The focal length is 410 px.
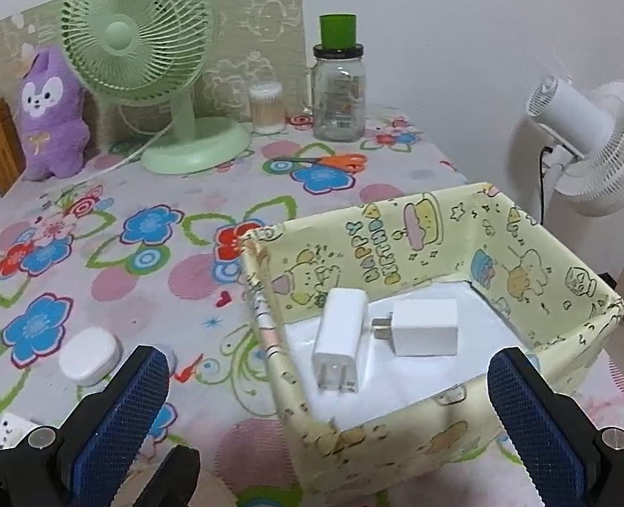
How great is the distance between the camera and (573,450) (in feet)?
0.20

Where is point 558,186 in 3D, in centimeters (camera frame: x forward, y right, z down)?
(68.2, 47.5, -12.6)

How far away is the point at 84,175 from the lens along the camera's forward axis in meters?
0.57

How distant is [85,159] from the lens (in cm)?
62.1

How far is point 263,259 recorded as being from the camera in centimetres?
26.1

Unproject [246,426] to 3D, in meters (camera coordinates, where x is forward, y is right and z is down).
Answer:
(0.256, -0.044, 0.116)

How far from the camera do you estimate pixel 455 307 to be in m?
0.26

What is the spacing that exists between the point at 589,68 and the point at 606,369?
0.78 m

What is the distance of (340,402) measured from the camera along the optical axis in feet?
0.86

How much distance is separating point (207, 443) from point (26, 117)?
1.929 feet

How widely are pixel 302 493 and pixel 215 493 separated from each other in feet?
0.17

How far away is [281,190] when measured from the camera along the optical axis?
0.49 m

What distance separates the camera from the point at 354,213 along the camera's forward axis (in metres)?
0.27

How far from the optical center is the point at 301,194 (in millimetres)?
480

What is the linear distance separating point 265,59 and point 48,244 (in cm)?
44.8

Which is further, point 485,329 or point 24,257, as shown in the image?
point 24,257

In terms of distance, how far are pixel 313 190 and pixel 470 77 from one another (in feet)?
1.48

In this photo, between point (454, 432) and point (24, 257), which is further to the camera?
point (24, 257)

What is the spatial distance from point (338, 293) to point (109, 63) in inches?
15.16

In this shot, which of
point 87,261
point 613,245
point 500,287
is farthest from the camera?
point 613,245

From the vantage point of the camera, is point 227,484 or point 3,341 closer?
point 227,484

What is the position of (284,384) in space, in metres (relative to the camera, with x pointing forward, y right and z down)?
(0.171, -0.012, 0.056)

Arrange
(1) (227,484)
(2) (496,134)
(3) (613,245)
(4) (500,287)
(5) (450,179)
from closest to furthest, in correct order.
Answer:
(1) (227,484) → (4) (500,287) → (5) (450,179) → (2) (496,134) → (3) (613,245)
